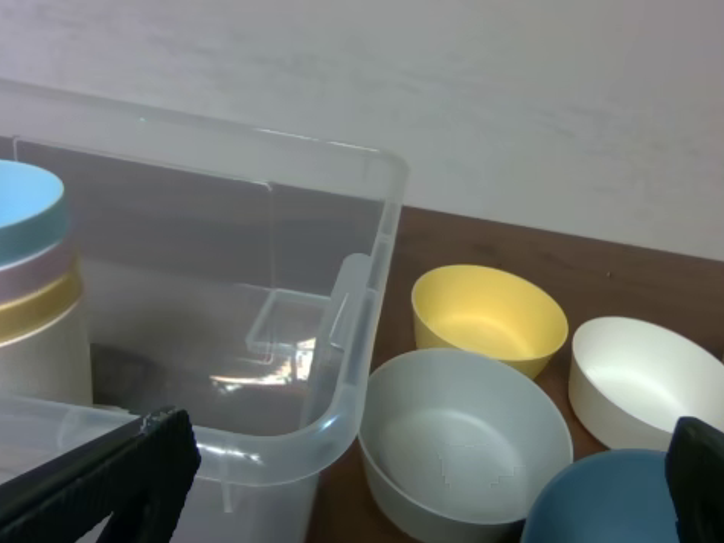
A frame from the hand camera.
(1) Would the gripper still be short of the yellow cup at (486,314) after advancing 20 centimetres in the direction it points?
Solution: yes
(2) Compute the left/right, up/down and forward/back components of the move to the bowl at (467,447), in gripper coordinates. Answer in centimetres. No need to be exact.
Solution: right by 3 centimetres, down by 15 centimetres, forward by 16 centimetres
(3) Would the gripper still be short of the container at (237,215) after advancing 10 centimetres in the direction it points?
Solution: yes
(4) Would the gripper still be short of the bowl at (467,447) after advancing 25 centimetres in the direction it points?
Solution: no
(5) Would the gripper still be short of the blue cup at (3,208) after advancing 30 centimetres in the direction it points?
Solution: no
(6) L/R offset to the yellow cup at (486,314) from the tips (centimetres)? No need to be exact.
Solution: right by 5 centimetres
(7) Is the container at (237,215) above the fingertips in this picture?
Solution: yes
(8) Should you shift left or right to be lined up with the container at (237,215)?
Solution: left
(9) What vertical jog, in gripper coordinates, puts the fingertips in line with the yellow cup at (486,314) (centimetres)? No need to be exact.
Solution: down by 14 centimetres
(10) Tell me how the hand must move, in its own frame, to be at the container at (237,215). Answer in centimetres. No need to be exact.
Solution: left by 14 centimetres, down by 4 centimetres, forward by 27 centimetres
